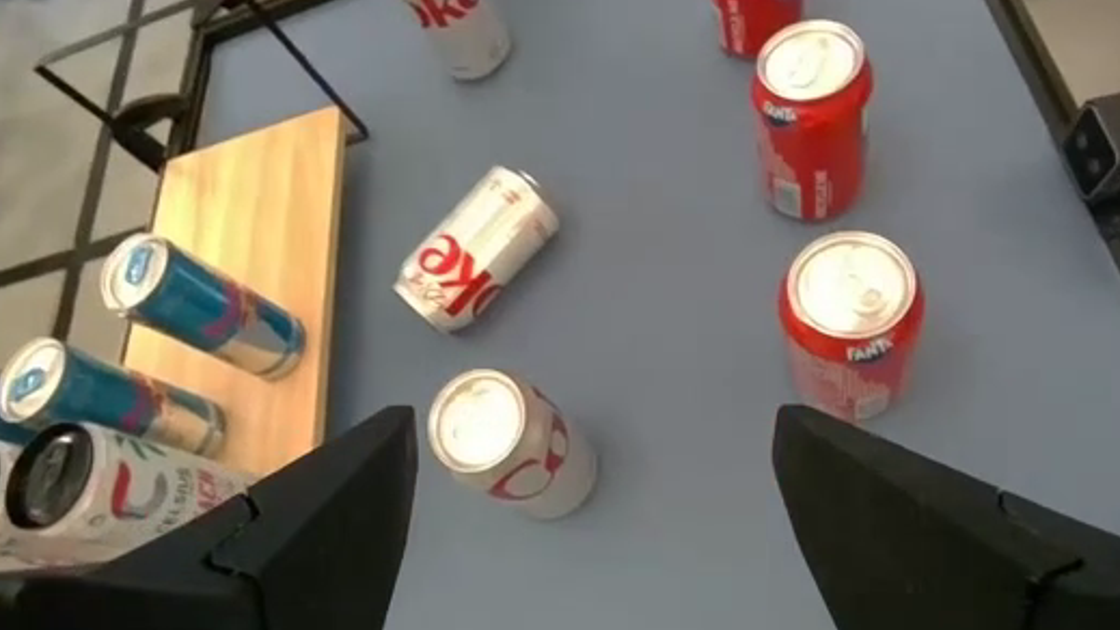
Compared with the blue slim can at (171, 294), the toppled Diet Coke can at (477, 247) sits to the right in the photo.
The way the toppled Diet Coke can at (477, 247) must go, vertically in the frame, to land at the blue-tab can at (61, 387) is down.
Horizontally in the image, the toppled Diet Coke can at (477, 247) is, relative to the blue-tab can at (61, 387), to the right.
